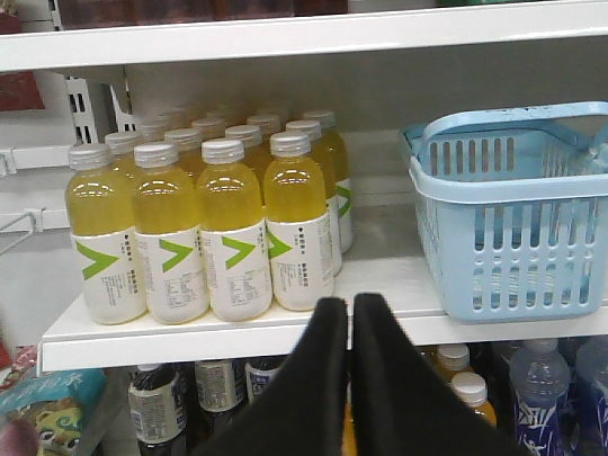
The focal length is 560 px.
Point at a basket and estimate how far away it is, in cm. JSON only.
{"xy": [530, 251], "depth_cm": 50.6}
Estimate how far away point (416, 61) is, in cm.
83.5
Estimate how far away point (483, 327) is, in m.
0.555
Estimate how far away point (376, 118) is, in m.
0.862
